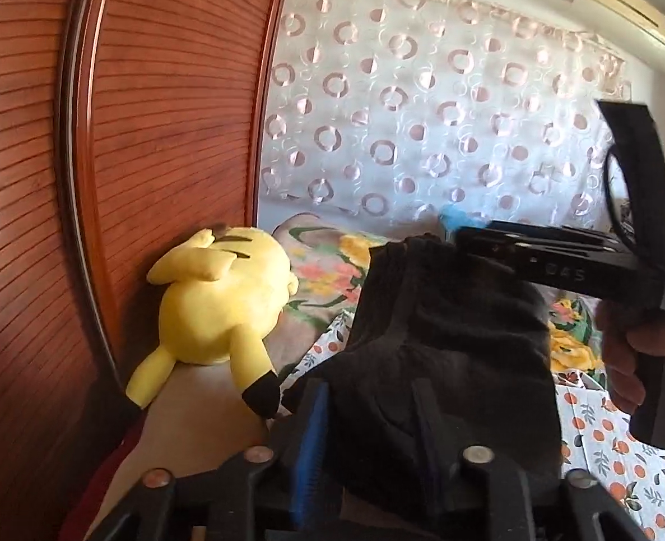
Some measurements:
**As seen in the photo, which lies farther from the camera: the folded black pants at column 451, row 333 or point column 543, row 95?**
Point column 543, row 95 sits farther back.

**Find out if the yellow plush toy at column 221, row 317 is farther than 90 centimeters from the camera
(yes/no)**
no

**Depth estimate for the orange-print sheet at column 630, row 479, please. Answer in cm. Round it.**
21 centimeters from the camera.

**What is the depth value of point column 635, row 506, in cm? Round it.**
It's roughly 18 centimeters from the lens.

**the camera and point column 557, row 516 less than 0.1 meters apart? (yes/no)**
yes

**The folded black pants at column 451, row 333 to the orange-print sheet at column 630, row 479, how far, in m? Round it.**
Around 0.30 meters, point to point.

